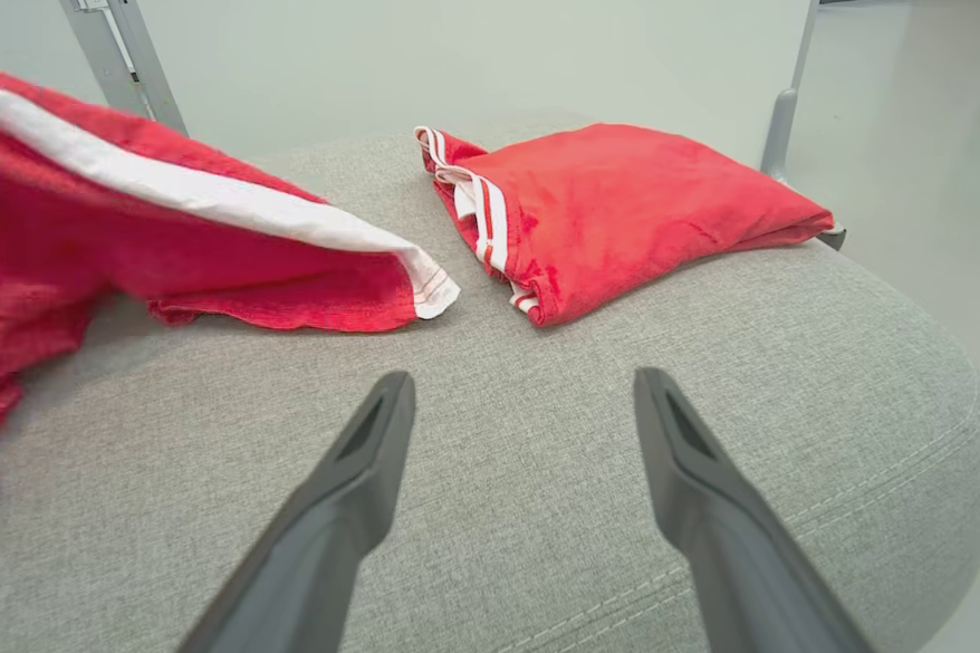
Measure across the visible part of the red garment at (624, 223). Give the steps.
Physical size ≈ 22.9 cm
Opposite edges: (457, 227), (832, 220)
Apparent size = √((832 − 457)² + (227 − 220)²) = 375 px
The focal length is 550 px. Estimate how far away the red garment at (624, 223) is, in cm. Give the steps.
Distance from the camera = focal length × physical size / apparent size = 550 × 22.9 / 375 = 33.6 cm
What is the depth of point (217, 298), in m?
0.271
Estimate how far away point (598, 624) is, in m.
0.191
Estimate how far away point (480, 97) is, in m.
0.811
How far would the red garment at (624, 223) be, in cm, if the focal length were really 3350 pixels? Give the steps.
Distance from the camera = focal length × physical size / apparent size = 3350 × 22.9 / 375 = 204.6 cm
